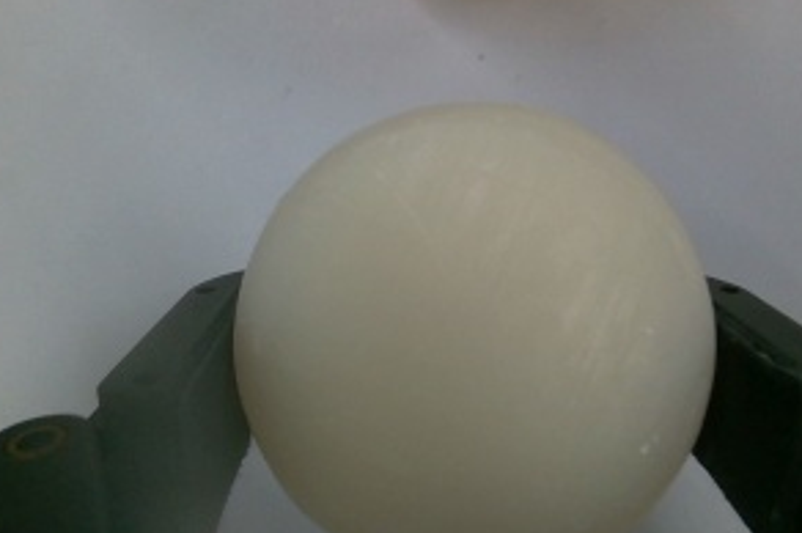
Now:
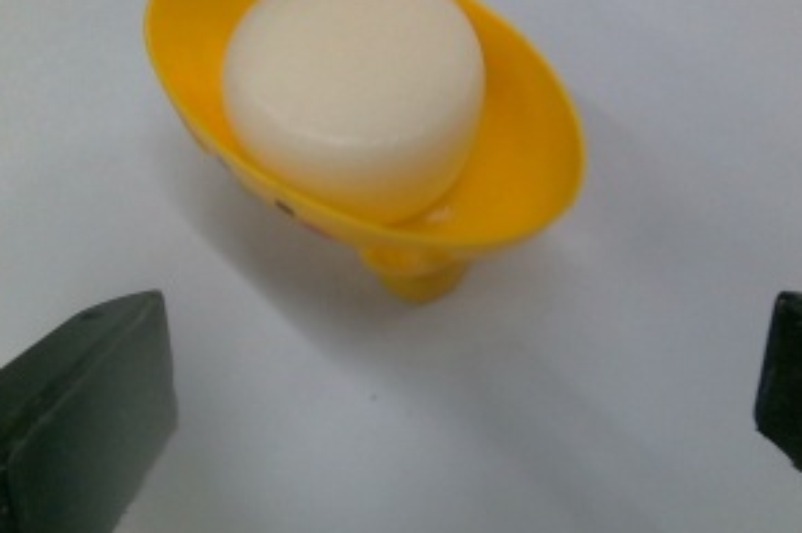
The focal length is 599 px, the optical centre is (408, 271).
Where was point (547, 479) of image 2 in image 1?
[659, 160]
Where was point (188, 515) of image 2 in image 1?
[281, 148]
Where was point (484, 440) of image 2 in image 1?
[597, 114]
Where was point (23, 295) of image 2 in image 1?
out of view
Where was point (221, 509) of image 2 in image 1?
[314, 147]
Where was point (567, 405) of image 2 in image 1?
[694, 90]
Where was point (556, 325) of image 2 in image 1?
[697, 8]
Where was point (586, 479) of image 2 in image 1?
[701, 165]
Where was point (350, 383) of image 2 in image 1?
[459, 42]
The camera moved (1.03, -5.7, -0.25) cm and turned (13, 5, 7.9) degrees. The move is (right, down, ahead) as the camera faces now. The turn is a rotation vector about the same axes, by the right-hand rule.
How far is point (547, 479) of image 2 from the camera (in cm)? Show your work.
Match in image 1: (659, 160)
Lens distortion: small
With the camera's turn undone = (659, 160) rotated by (-13, -5, -7.9) degrees = (588, 270)
Shift in y = 270 − 479 = -209 px
Pixels from centre = 270 − 271 = -1 px
Depth = (focal length × move down − pixels from centre × move ahead) ÷ shift = (599 × (-5.7) − (-1) × (-0.25)) ÷ (-209) = (-3414.3 − 0.25) ÷ (-209) = -3414.55 ÷ (-209) = 16.3 cm
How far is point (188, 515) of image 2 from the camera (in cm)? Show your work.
Match in image 1: (281, 148)
Lens distortion: small
With the camera's turn undone = (281, 148) rotated by (-13, -5, -7.9) degrees = (221, 306)
Shift in y = 306 − 515 = -209 px
Pixels from centre = 306 − 271 = 35 px
Depth = (focal length × move down − pixels from centre × move ahead) ÷ shift = (599 × (-5.7) − 35 × (-0.25)) ÷ (-209) = (-3414.3 − (-8.75)) ÷ (-209) = -3405.55 ÷ (-209) = 16.3 cm
